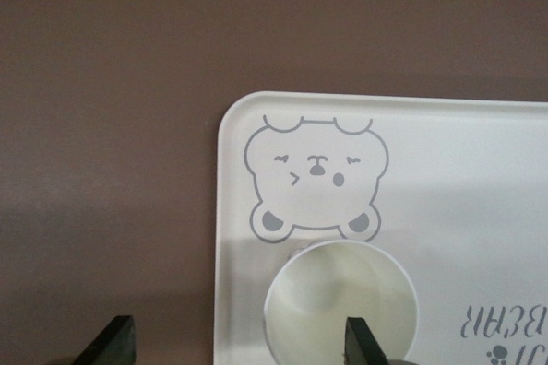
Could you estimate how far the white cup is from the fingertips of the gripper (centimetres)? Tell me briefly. Around 10.9cm to the white cup.
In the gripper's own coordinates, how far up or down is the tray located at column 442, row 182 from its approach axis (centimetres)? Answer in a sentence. Go 6.7cm up.
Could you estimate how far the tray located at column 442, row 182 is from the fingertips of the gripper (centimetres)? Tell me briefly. Around 18.7cm to the tray.
